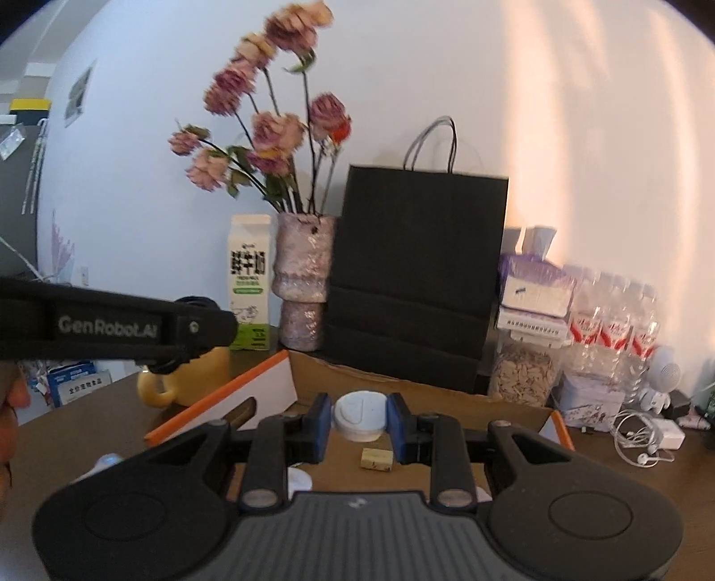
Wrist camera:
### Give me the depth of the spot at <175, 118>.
Its depth is about 30 in.

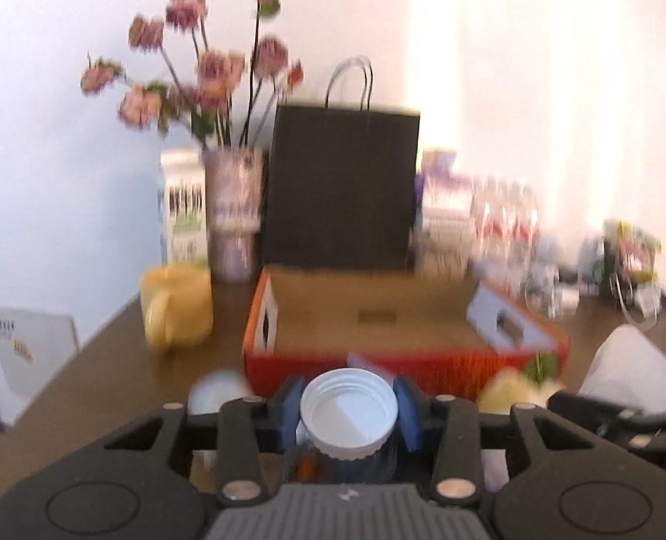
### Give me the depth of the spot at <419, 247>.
Its depth is about 26 in.

